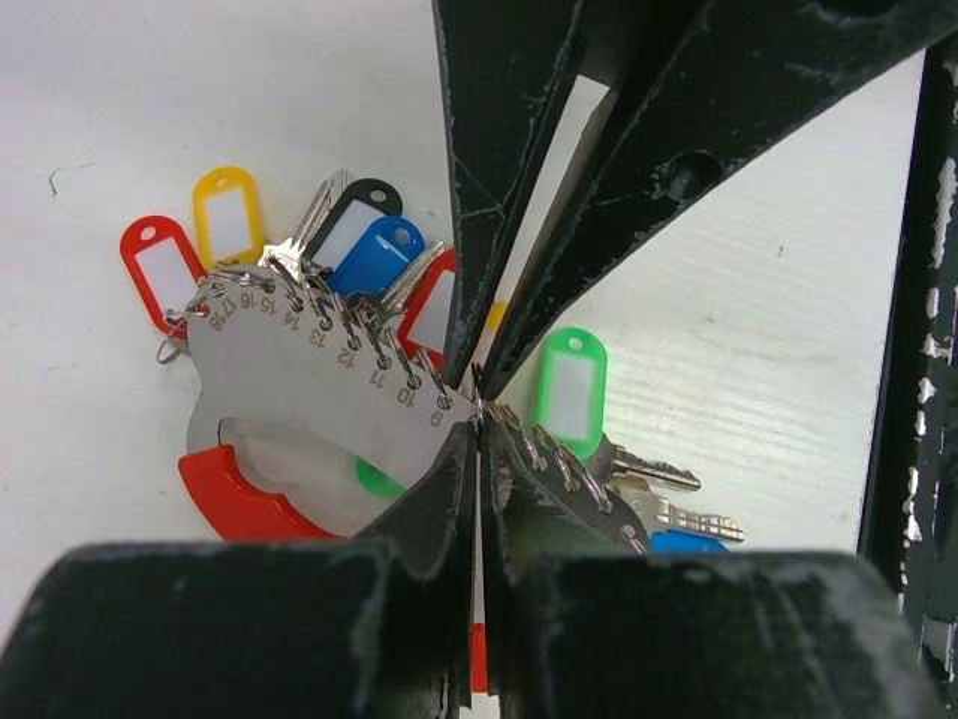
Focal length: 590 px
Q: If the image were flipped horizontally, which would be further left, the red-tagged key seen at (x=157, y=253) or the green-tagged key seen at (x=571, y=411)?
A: the green-tagged key
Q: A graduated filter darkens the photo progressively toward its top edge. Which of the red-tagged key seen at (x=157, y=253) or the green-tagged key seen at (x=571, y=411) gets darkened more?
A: the red-tagged key
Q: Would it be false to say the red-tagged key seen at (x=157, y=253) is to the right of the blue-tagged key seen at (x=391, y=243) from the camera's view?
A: yes
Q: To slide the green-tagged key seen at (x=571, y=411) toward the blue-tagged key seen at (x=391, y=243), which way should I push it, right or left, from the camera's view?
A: left
